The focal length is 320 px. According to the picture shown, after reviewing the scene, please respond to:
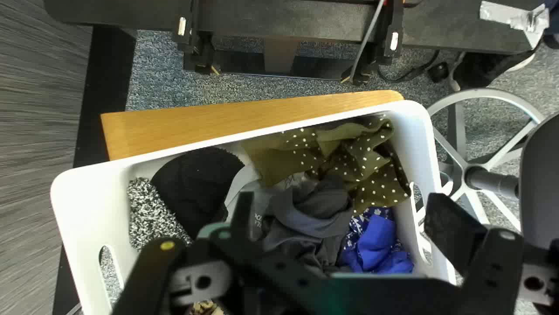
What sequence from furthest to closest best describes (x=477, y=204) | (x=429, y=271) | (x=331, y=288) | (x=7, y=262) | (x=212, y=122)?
(x=477, y=204) > (x=7, y=262) > (x=212, y=122) > (x=429, y=271) > (x=331, y=288)

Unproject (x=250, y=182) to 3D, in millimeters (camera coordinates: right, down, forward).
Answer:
(-40, 30, 417)

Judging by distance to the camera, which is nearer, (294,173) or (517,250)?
(517,250)

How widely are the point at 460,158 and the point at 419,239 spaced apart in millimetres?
722

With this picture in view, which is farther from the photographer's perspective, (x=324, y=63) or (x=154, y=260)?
(x=324, y=63)

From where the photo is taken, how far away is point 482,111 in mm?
1162

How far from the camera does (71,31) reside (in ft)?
2.49

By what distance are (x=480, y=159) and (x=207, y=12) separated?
961 mm

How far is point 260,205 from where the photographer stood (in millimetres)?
415

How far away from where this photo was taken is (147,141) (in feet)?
1.53

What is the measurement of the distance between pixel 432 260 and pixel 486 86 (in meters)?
0.91

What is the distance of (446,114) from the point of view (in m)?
1.13

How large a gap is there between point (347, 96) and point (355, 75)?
0.04 metres

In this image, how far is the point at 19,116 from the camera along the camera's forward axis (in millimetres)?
661

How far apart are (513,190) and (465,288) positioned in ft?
2.70

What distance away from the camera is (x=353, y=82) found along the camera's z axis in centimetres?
47.7

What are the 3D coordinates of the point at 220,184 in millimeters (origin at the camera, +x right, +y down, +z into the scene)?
(-81, 34, 428)

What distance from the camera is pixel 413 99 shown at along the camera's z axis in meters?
1.15

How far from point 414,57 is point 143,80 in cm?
95.0

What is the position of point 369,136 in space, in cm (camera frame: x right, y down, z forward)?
(10.0, -2.6, 36.5)

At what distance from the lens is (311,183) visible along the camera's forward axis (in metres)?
0.42

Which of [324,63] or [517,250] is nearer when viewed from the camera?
[517,250]

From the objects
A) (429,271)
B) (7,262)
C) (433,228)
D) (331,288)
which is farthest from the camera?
(7,262)
